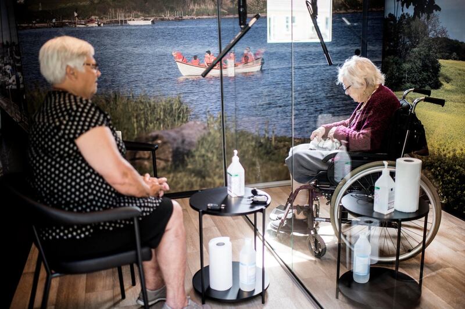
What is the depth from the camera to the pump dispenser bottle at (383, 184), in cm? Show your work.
Edge pixels: (384, 161), (383, 214)
Physical size across the view ≈ 23.3 cm
Size in pixels = sqrt((384 - 383)^2 + (214 - 161)^2) = 53 px
Focal length ≈ 430 px
Depth = focal length * physical size / size in pixels = 430 * 23.3 / 53 = 189.0 cm
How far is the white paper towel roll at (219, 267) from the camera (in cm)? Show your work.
Edge pixels: (220, 236), (221, 291)
Physical size across the view ≈ 28.4 cm
Size in pixels = sqrt((221 - 220)^2 + (291 - 236)^2) = 55 px
Depth = focal length * physical size / size in pixels = 430 * 28.4 / 55 = 222.0 cm
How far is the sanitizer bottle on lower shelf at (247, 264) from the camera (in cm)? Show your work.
Edge pixels: (247, 237), (247, 291)
Physical size across the view ≈ 28.1 cm
Size in pixels = 291 - 237 = 54 px
Depth = focal length * physical size / size in pixels = 430 * 28.1 / 54 = 223.8 cm
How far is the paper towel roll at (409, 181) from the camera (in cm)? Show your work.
Edge pixels: (409, 157), (406, 212)
Physical size across the view ≈ 22.8 cm
Size in pixels = sqrt((409 - 406)^2 + (212 - 157)^2) = 55 px
Depth = focal length * physical size / size in pixels = 430 * 22.8 / 55 = 178.3 cm
